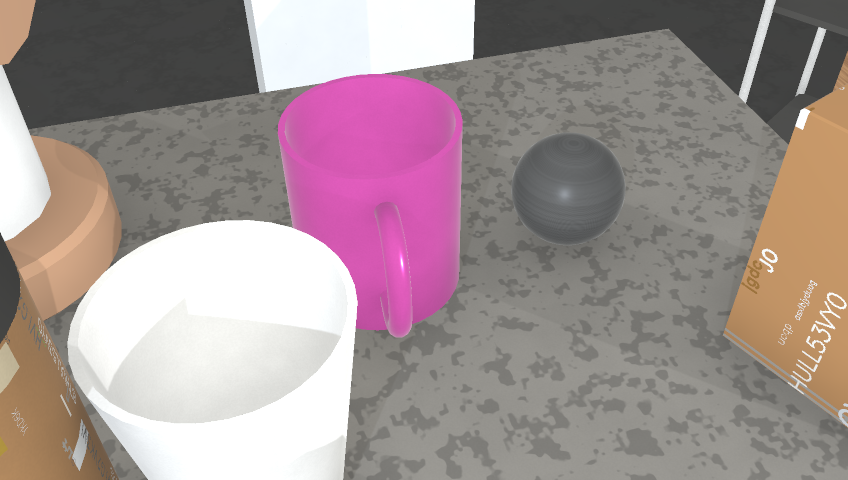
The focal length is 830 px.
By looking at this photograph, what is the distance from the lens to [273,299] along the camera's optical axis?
1.005 feet

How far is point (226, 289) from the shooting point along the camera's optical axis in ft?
0.997

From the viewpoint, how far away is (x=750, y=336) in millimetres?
373

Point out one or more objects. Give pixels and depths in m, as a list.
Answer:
- mug [355,206]: 0.343 m

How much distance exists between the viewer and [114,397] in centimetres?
26.9

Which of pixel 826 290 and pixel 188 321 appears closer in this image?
pixel 188 321

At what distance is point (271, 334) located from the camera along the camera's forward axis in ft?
1.039

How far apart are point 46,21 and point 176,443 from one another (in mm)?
2046

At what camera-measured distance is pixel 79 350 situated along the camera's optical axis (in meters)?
0.249

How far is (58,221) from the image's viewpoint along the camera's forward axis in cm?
40.2

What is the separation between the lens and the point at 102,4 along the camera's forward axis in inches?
81.28

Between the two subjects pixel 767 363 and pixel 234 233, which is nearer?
pixel 234 233

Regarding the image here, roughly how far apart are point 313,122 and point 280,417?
0.189 metres

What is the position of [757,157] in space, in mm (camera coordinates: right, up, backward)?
(197, 49, -490)

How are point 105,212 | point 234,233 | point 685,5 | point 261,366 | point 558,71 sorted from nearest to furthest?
point 234,233
point 261,366
point 105,212
point 558,71
point 685,5

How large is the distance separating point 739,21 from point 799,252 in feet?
5.927

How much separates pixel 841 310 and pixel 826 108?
8.1 cm

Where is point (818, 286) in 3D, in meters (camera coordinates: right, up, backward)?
(0.157, -0.019, -0.331)
